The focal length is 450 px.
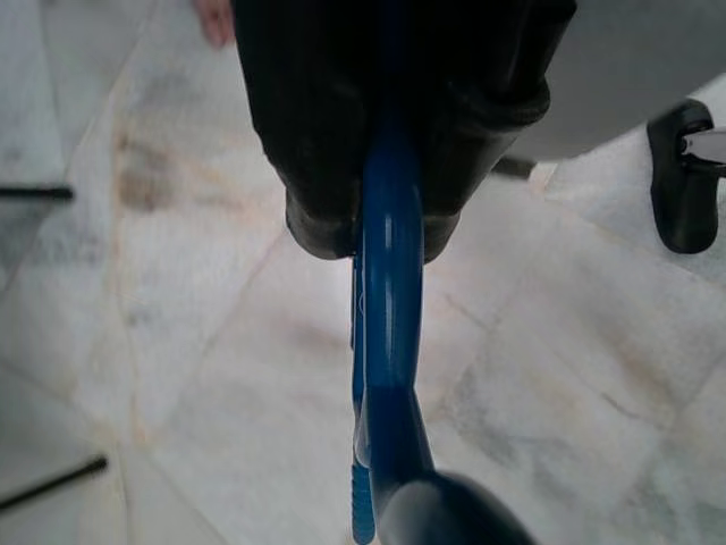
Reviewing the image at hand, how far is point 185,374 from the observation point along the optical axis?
68.7 cm

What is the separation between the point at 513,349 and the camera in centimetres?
62.2

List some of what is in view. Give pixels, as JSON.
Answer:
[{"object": "blue hanger", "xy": [385, 376]}]

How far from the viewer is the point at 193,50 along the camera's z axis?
0.68 meters

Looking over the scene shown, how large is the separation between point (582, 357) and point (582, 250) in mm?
146

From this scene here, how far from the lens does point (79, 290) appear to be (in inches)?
28.01

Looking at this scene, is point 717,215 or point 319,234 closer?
point 319,234

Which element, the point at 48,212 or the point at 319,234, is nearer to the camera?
the point at 319,234

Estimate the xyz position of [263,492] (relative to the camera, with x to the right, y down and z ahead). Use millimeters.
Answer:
(-144, 321, 675)

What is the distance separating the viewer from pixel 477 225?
61.9cm

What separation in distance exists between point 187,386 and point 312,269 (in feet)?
0.87

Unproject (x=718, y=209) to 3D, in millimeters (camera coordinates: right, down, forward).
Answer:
(472, -90, 587)

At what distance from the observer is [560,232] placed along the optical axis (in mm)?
608

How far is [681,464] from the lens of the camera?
2.029 feet

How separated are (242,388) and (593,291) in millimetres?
522

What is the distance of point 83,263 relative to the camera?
0.71 m

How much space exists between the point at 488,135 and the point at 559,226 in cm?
60.4
